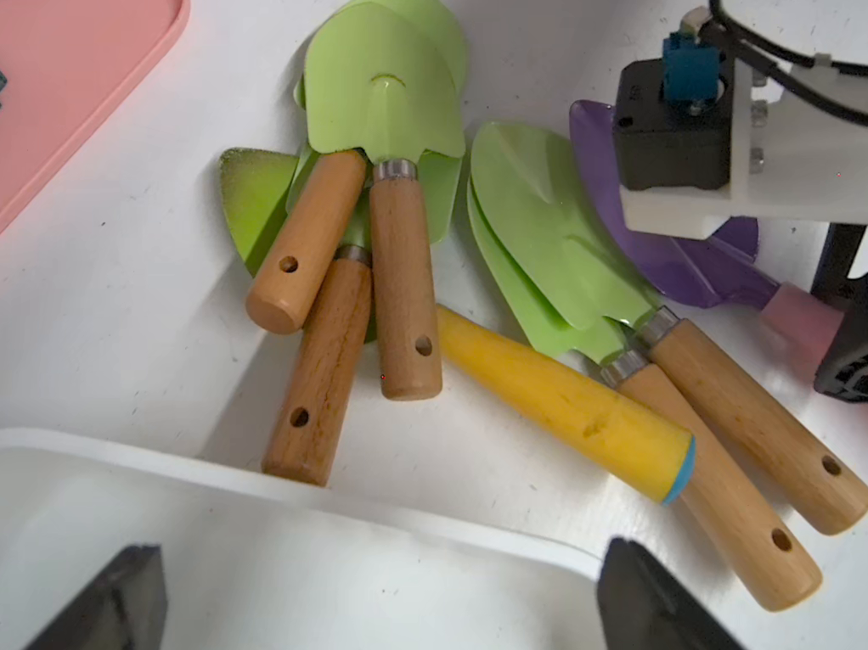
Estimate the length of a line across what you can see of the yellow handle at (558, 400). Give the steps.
Real size ≈ 2.2 cm
Edges: (542, 426), (576, 372)
Size in pixels = √((576 − 542)² + (426 − 372)²) = 64 px
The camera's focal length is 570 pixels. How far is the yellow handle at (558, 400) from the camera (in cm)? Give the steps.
Depth = focal length × real size / size in pixels = 570 × 2.2 / 64 = 19.6 cm
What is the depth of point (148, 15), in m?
0.297
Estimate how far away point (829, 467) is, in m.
0.196
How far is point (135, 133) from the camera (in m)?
0.275
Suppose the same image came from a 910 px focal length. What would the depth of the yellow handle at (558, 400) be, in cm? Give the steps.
Depth = focal length × real size / size in pixels = 910 × 2.2 / 64 = 31.3 cm
